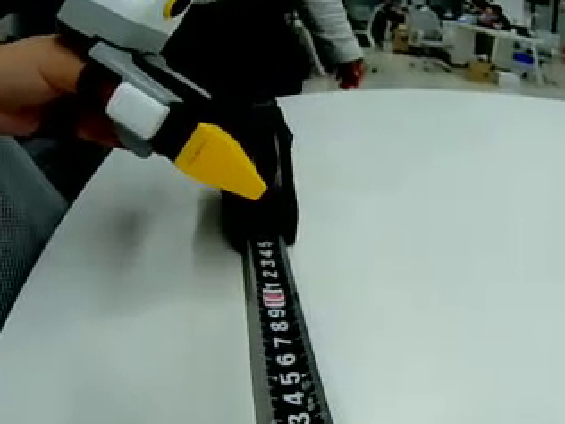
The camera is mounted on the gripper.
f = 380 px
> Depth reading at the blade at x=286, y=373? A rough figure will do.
0.14 metres
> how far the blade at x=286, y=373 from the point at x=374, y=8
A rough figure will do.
5.84 metres
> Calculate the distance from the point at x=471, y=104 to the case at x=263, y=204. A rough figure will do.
0.46 metres
